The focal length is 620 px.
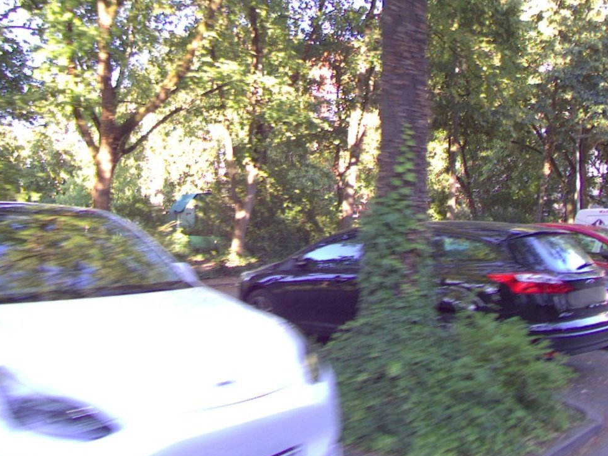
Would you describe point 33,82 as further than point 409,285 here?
Yes

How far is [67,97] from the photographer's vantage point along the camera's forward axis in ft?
40.6

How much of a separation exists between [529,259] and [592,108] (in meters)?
20.9

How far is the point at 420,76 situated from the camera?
191 inches

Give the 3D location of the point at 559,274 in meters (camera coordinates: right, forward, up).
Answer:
(2.22, 5.94, -0.39)

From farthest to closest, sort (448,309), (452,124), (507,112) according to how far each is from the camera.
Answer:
(452,124) → (507,112) → (448,309)

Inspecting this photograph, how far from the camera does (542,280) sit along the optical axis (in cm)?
591

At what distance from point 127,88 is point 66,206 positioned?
24.8 metres

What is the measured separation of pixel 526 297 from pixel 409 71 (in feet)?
7.54

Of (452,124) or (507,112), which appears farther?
(452,124)

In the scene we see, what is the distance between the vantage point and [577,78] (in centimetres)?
2434

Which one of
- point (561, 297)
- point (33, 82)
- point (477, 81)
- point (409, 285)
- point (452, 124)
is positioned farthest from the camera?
point (452, 124)

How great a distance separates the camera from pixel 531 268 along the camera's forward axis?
587cm

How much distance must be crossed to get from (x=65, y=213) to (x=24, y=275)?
887 millimetres

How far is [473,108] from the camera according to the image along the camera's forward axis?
21.9 metres

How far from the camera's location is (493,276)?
5.99 meters

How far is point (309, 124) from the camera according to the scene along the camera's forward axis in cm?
1568

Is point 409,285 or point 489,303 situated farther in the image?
point 489,303

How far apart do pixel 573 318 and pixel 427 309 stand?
1235mm

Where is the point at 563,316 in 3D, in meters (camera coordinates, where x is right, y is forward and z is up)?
(2.27, 5.98, -0.76)

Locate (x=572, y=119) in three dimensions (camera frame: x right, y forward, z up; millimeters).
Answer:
(11333, 28698, 4507)

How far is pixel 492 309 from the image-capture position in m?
6.01

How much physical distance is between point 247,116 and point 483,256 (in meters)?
14.4
